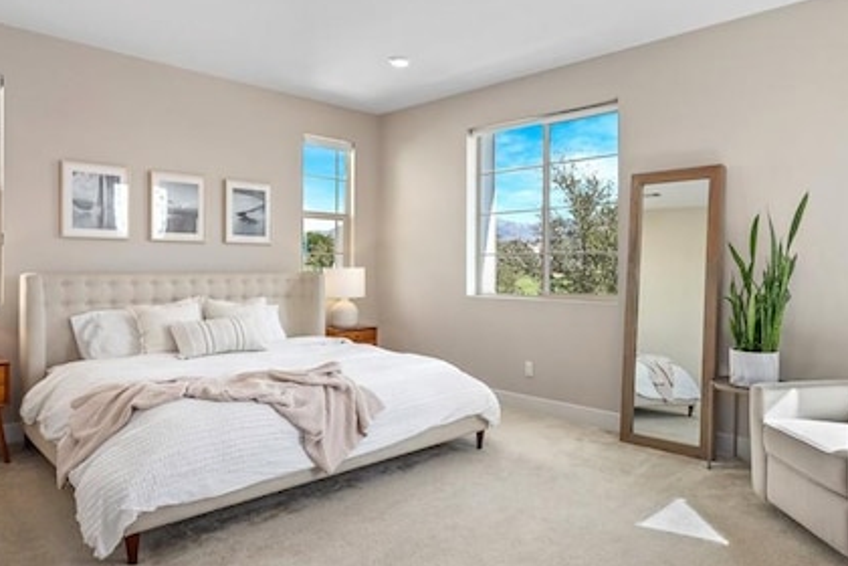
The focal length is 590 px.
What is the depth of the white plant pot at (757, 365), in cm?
326.8
